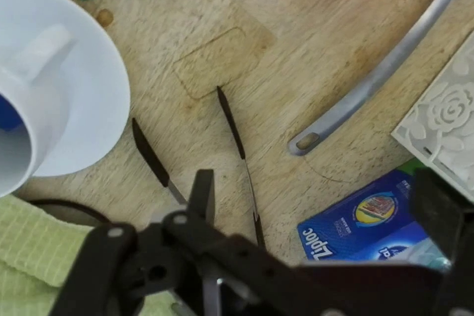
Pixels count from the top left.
toward the blue Ziploc box at (344, 235), the camera-relative depth direction for the handle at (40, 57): farther
Vertical direction in the photo, the blue Ziploc box at (344, 235) to the handle: up.
Which way the handle moves to reach the blue Ziploc box at (344, 235), left or right in the image: right.
Relative to the green dish towel at (3, 279), the handle in camera depth is closer.
Vertical direction of the green dish towel at (3, 279) from the handle in the frame: down
To reach the blue Ziploc box at (344, 235), the green dish towel at (3, 279) would have to move horizontally in the image, toward the right.
